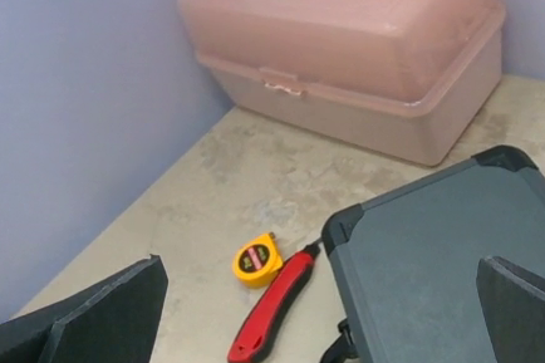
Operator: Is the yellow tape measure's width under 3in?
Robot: Yes.
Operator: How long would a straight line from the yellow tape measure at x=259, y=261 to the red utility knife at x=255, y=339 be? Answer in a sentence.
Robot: Measured in 3D, the distance from the yellow tape measure at x=259, y=261 to the red utility knife at x=255, y=339 is 3.9in.
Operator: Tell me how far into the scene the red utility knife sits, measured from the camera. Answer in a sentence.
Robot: The red utility knife appears at a camera distance of 22.2in.
